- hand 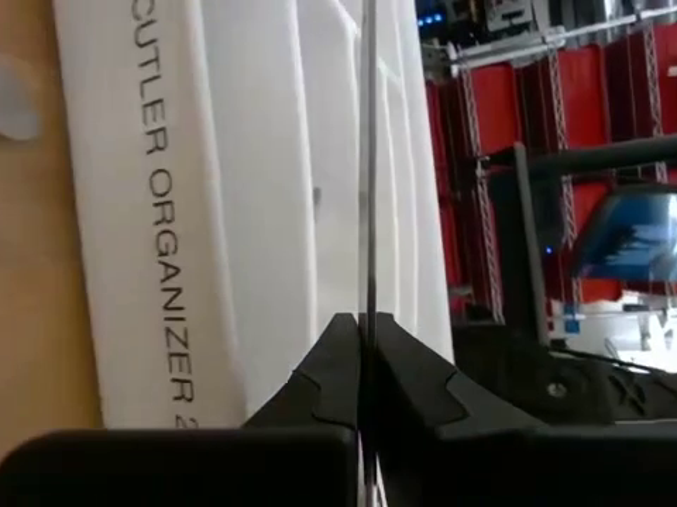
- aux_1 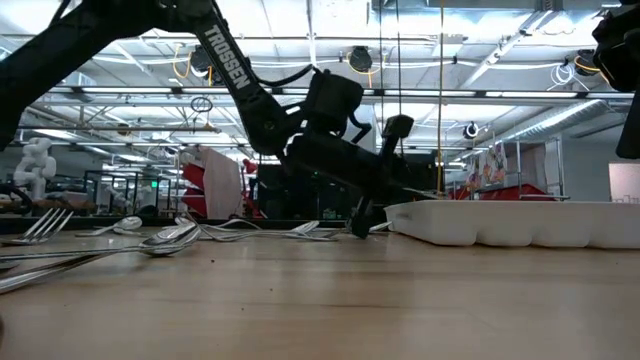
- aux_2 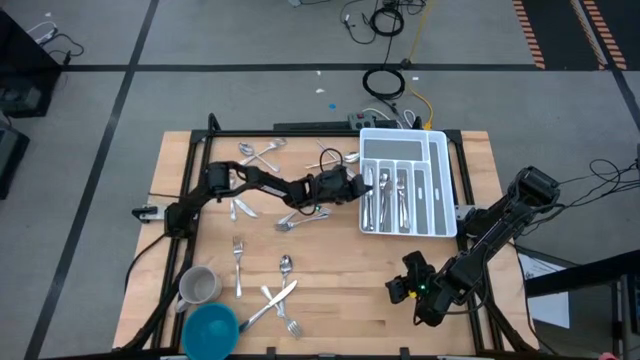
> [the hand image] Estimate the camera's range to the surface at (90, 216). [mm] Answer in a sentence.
It's about 96mm away.
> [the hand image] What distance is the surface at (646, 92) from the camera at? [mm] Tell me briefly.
About 1710mm.
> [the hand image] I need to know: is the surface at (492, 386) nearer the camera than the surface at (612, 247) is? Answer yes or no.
Yes.
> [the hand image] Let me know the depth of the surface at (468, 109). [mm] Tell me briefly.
Around 1984mm.
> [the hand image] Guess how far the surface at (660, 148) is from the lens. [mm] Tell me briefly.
Close to 868mm.
